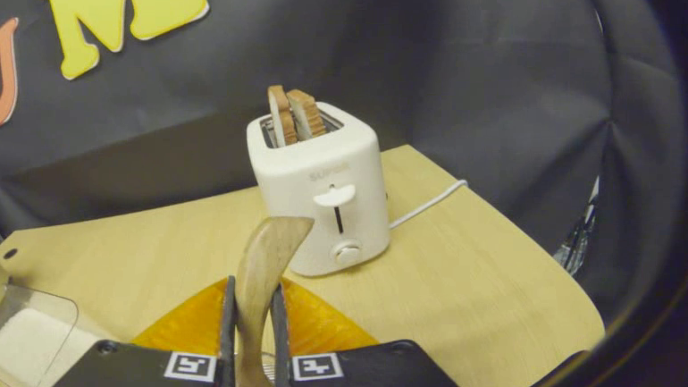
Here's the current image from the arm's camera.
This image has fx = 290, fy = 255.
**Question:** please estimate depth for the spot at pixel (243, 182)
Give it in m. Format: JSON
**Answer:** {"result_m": 0.529}

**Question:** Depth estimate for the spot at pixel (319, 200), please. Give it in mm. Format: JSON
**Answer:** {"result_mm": 255}

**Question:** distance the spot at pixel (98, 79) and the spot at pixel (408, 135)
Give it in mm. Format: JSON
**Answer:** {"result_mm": 596}

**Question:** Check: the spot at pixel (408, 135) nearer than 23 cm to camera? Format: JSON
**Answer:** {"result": false}

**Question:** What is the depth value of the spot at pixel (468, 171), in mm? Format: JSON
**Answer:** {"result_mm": 526}

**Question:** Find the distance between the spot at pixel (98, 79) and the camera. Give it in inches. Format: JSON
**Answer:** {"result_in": 14.1}

